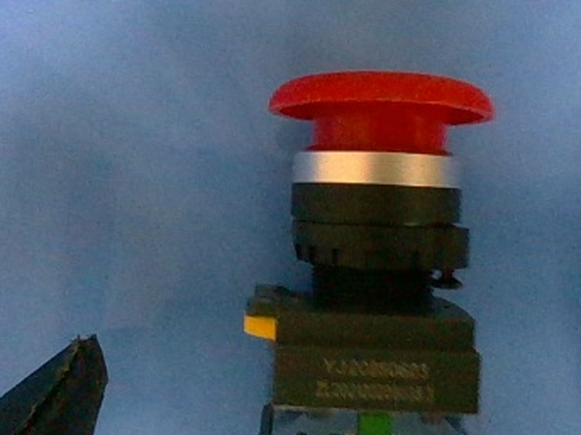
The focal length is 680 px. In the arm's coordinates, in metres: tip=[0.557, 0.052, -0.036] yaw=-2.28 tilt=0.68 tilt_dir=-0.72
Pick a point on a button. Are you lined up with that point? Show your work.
Button: pixel (378, 327)
Where the gripper would land if lowered straight down: (363, 345)
Offset right in the picture ≈ 0.003 m
Offset up in the picture ≈ 0.003 m
Picture right, in the arm's axes = (cos(yaw), sin(yaw)) = (cos(-2.28), sin(-2.28)) = (-0.651, -0.759)
Picture up, in the arm's axes = (-sin(yaw), cos(yaw)) = (0.759, -0.651)
Move = offset right * picture right + offset up * picture up = 0.003 * (-0.651, -0.759) + 0.003 * (0.759, -0.651) = (0.000, -0.004) m
New position = tip + move = (0.557, 0.052) + (0.000, -0.004) = (0.557, 0.048) m
Length of the move = sqrt(0.000^2 + (-0.004)^2) = 0.004 m
Lined up (within 0.02 m)? 0.004 < 0.02, so yes
